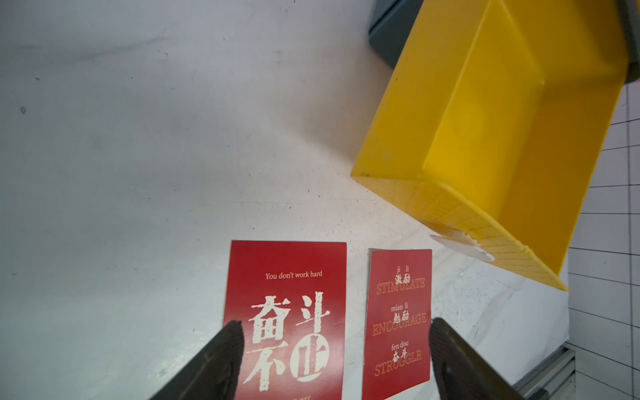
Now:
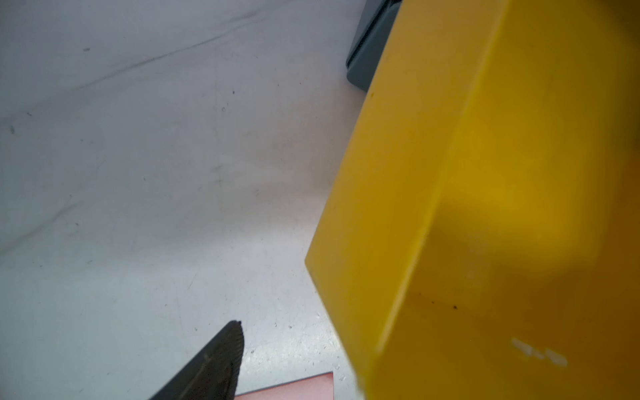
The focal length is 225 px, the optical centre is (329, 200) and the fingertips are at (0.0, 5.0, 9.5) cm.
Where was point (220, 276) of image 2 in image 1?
[272, 137]
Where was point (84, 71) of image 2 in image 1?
out of view
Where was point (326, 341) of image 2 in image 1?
[343, 216]
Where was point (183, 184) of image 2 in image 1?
[252, 55]
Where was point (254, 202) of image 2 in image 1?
[301, 89]
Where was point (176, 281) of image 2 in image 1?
[238, 129]
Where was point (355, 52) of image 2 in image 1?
[376, 24]
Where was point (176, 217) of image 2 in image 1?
[243, 78]
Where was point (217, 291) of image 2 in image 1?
[268, 149]
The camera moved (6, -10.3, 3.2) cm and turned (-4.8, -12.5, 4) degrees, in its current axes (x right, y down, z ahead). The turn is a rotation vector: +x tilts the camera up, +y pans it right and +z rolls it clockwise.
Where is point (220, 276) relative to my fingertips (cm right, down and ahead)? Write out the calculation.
Match in image 1: (272, 137)
Lens distortion: small
With the camera's turn undone = (272, 137) rotated by (4.8, 12.5, -4) degrees = (317, 121)
Disparity in y = 121 - 276 = -155 px
Pixels from centre = 121 - 200 = -79 px
Depth = (focal length * move down - pixels from centre * move ahead) / disparity = (225 * (-10.3) - (-79) * 3.2) / (-155) = (-2317.5 - (-252.8)) / (-155) = -2064.7 / (-155) = 13.3 cm
Right of the camera: about -6.5 cm
Down from the camera: about 4.2 cm
From the fingertips = (right, down, depth) - fingertips = (-6.5, 4.2, 13.3) - (0.0, 5.0, 9.5) = (-6.5, -0.8, 3.8) cm
Between the fingers? no
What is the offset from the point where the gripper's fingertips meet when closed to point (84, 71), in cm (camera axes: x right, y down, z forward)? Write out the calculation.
Match in image 1: out of view, so can't triangulate
Depth by eye: about 11.9 cm
Right of the camera: about -13.0 cm
Down from the camera: about -6.4 cm
From the fingertips = (right, down, depth) - fingertips = (-13.0, -6.4, 11.9) - (0.0, 5.0, 9.5) = (-13.0, -11.4, 2.4) cm
Between the fingers? no
